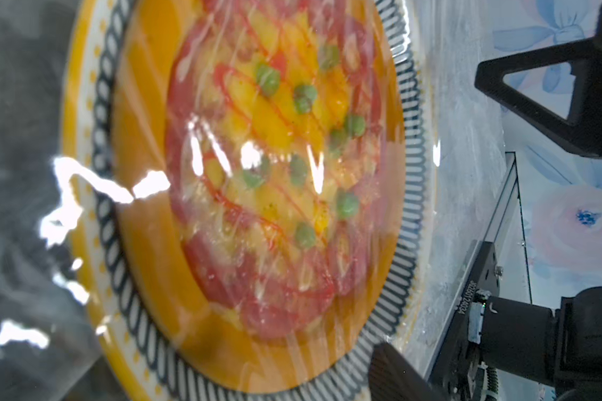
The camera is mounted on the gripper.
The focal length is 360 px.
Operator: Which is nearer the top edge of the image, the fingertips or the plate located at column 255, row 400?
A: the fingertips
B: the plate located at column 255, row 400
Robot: A
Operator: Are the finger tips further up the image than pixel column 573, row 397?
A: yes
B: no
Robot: A
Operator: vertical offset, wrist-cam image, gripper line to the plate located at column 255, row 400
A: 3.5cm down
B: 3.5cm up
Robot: A
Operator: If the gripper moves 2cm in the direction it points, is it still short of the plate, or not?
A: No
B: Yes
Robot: A
